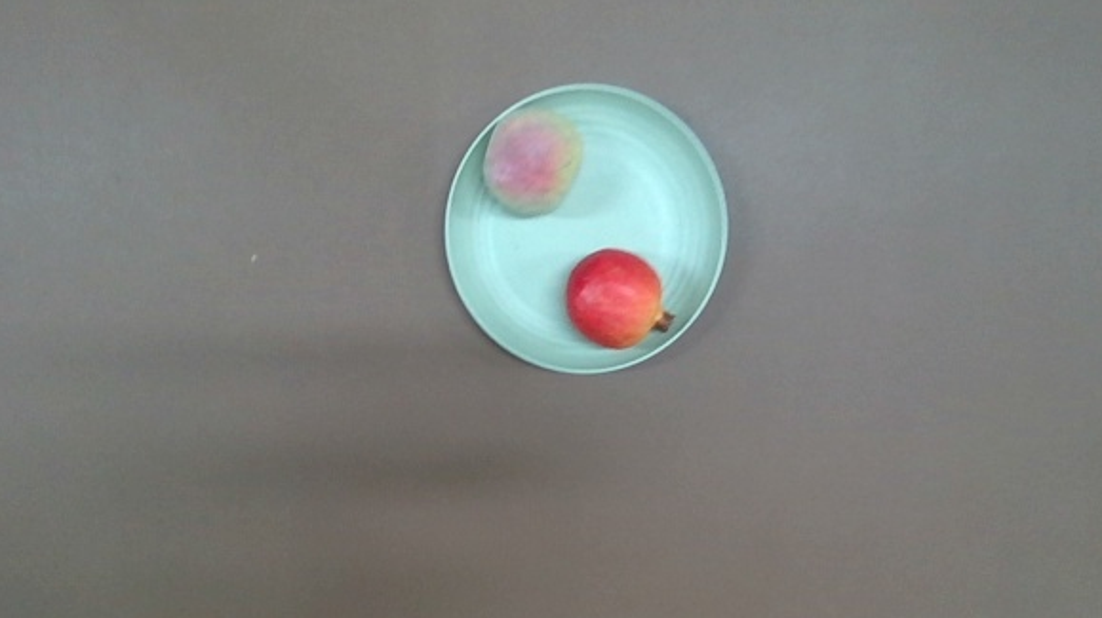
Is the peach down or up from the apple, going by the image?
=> up
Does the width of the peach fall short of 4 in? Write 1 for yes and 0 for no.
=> 1
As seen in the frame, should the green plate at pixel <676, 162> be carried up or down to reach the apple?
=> down
